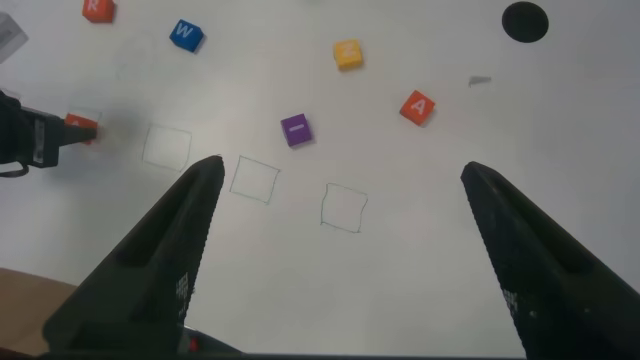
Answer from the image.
width of the purple block at column 296, row 129 ... 1.1 in
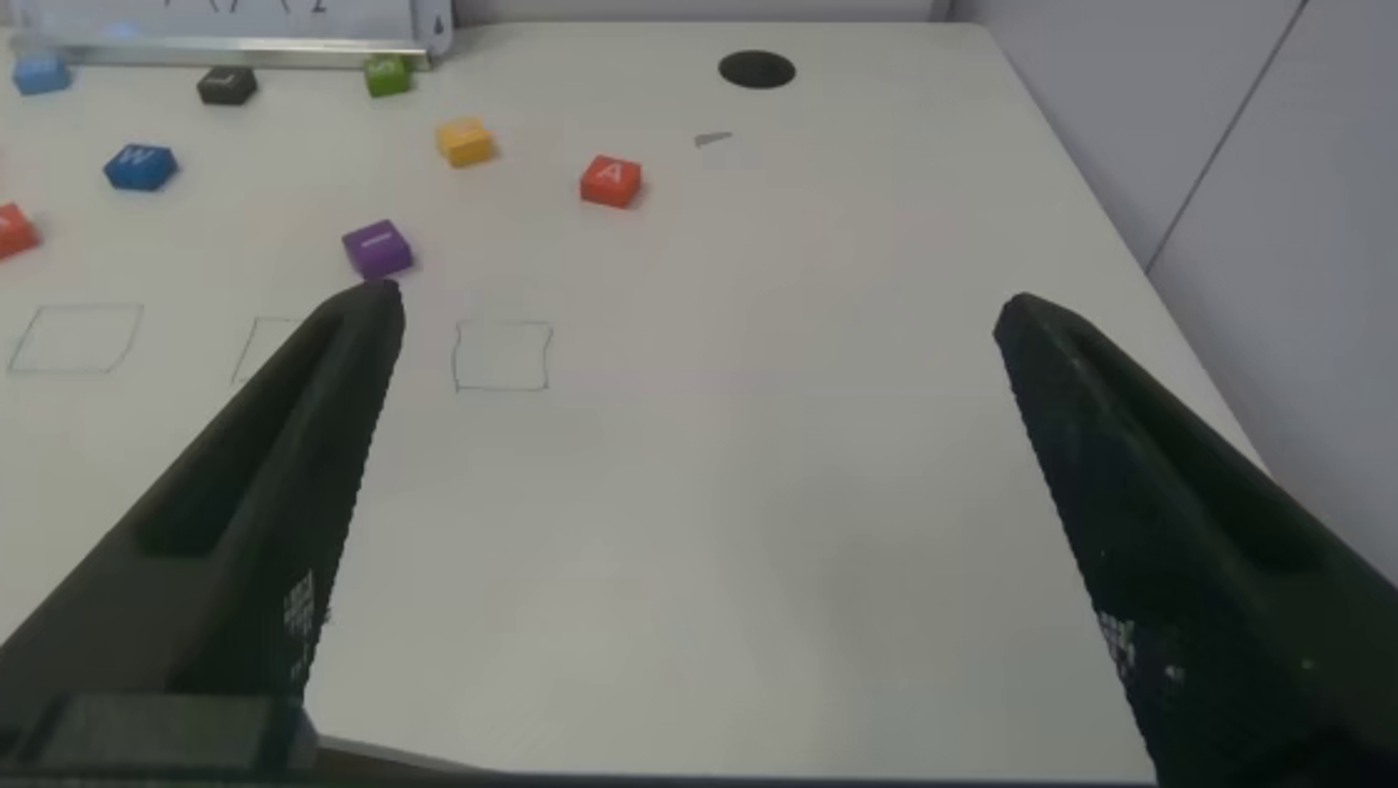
width of the pen-drawn square at column 80, row 335 ... 2.4 in
